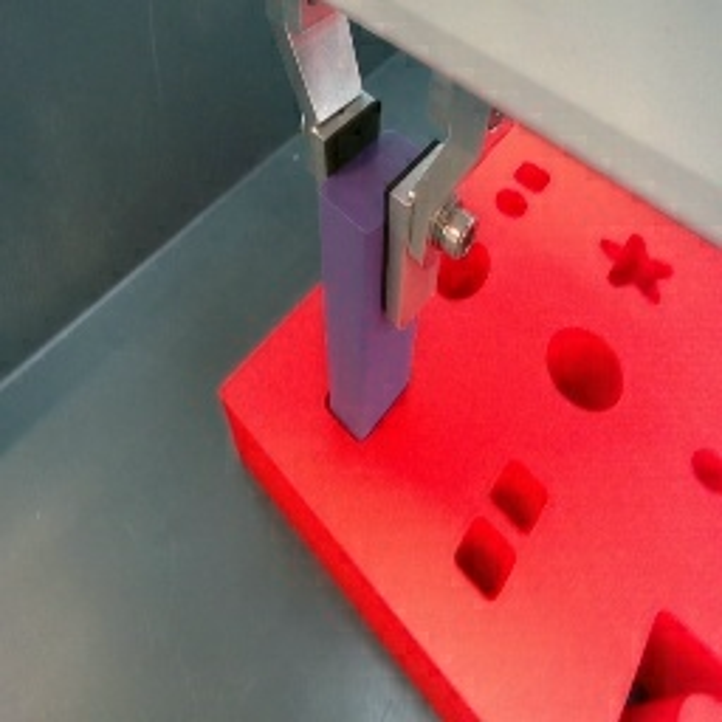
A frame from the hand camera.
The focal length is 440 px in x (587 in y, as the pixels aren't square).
camera to pixel (x=703, y=678) distance pls
Use inches. Answer in JSON.
Answer:
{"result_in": 6.2}
Tell me the distance from the camera to pixel (x=187, y=187). Use inches. Answer in JSON.
Answer:
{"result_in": 11.8}
Please verify whether the lens is less than 5.4 in from pixel (x=145, y=184). Answer in JSON.
Answer:
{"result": false}
Looking at this photo, what's the depth of pixel (x=438, y=60)? Use inches. Answer in JSON.
Answer:
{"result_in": 3.1}
How far apart are pixel (x=187, y=187) and pixel (x=145, y=184) in real space, point to point? Use inches. Answer in JSON.
Answer:
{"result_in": 1.1}
quick check: pixel (x=520, y=337) or pixel (x=370, y=162) closer to cam? Answer in JSON.
Answer:
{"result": "pixel (x=370, y=162)"}
How far does the camera sit from pixel (x=644, y=122)? Use inches. Answer in JSON.
Answer:
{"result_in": 2.4}
